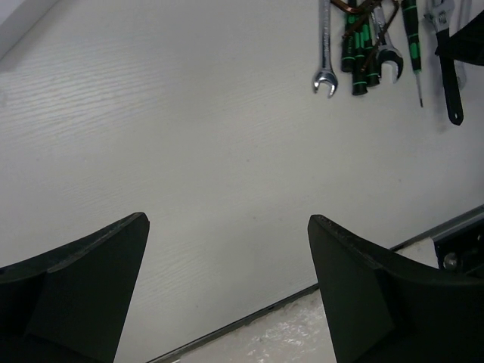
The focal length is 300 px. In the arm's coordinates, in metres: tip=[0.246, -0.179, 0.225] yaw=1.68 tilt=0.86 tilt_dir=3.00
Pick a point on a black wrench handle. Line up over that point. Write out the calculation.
Black wrench handle: at (451, 84)
Going straight down, the gripper lands at: (184, 190)
Error right in the image ≈ 0.359 m
Error up in the image ≈ 0.145 m
Image right, in the arm's axes = (cos(yaw), sin(yaw)) = (cos(1.68), sin(1.68)) = (-0.109, 0.994)
Image up, in the arm's axes = (-sin(yaw), cos(yaw)) = (-0.994, -0.109)
Move = error right · image right + error up · image up = 0.359 · (-0.109, 0.994) + 0.145 · (-0.994, -0.109) = (-0.183, 0.341) m
Goal = tip + move = (0.246, -0.179) + (-0.183, 0.341) = (0.063, 0.162) m
Length of the move = √((-0.183)² + 0.341²) = 0.387 m
Lined up before the move (within 0.02 m)? 0.387 ≥ 0.02, so no
